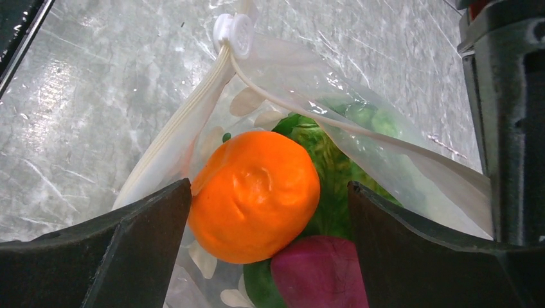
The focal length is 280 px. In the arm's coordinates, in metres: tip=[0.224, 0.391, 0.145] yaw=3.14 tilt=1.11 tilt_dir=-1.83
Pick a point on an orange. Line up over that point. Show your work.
Orange: pixel (256, 183)
Spot straight below the gripper: (266, 187)
Error right in the picture ≈ -0.007 m
Error up in the picture ≈ 0.001 m
Picture right, in the arm's axes = (cos(yaw), sin(yaw)) = (cos(3.14), sin(3.14)) = (-1.000, 0.002)
Picture up, in the arm's axes = (-sin(yaw), cos(yaw)) = (-0.002, -1.000)
Move = error right × picture right + error up × picture up = -0.007 × (-1.000, 0.002) + 0.001 × (-0.002, -1.000) = (0.007, -0.001) m
Target = tip + move = (0.224, 0.391) + (0.007, -0.001) = (0.231, 0.390) m
Distance to move = √(0.007² + (-0.001)²) = 0.007 m
Lined up already (within 0.02 m)? 0.007 < 0.02, so yes
